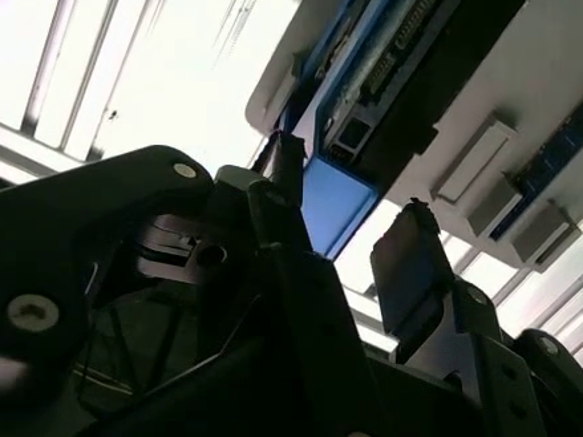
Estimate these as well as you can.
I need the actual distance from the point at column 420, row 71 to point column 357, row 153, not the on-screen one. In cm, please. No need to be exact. About 3 cm
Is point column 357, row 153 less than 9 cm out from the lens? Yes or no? No
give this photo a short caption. black robot gripper near blue and grey hardware
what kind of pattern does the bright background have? it has parallel lines running diagonally, like slats or ridges.
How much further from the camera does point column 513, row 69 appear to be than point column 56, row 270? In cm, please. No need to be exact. About 20 cm
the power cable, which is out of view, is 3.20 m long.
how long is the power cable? 3.20 m
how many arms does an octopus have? eight
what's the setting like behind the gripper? there's a bright, white slatted or ridged background with some grey and blue equipment in front of it.
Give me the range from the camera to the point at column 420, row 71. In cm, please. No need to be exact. About 13 cm
